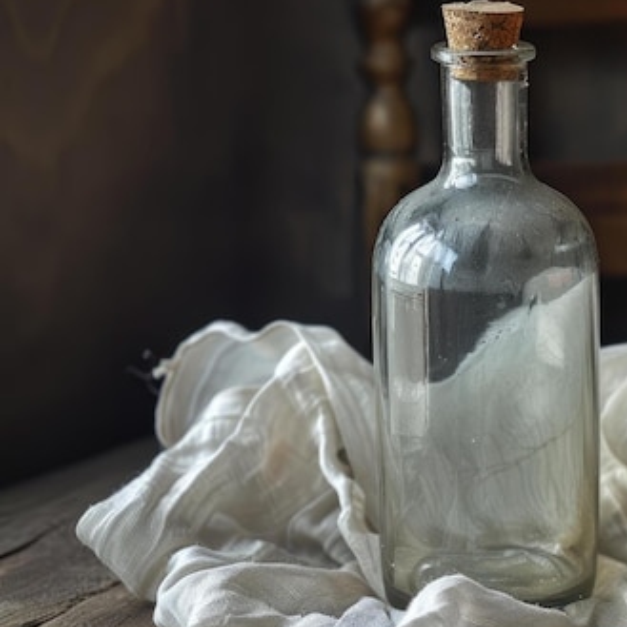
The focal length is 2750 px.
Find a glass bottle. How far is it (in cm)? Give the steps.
Pixel: (488, 349)
Opposite edges: (483, 0), (500, 589)
Size in pixels = √((500 - 483)² + (589 - 0)²) = 589 px
Physical size ≈ 22.4 cm
Depth = focal length · physical size / size in pixels = 2750 · 22.4 / 589 = 104.6 cm
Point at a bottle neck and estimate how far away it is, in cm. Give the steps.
Pixel: (485, 122)
Opposite edges: (477, 79), (492, 172)
Size in pixels = √((492 - 477)² + (172 - 79)²) = 94 px
Physical size ≈ 3.5 cm
Depth = focal length · physical size / size in pixels = 2750 · 3.5 / 94 = 102.4 cm
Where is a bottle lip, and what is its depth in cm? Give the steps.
Pixel: (483, 56)
Opposite edges: (431, 56), (534, 54)
Size in pixels = √((534 - 431)² + (56 - 54)²) = 103 px
Physical size ≈ 3.8 cm
Depth = focal length · physical size / size in pixels = 2750 · 3.8 / 103 = 101.5 cm
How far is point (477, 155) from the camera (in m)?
1.035
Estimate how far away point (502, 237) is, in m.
1.031
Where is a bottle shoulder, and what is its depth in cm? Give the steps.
Pixel: (483, 233)
Opposite edges: (378, 239), (589, 227)
Size in pixels = √((589 - 378)² + (239 - 227)²) = 211 px
Physical size ≈ 8.0 cm
Depth = focal length · physical size / size in pixels = 2750 · 8.0 / 211 = 104.3 cm
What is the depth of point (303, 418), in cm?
114.7
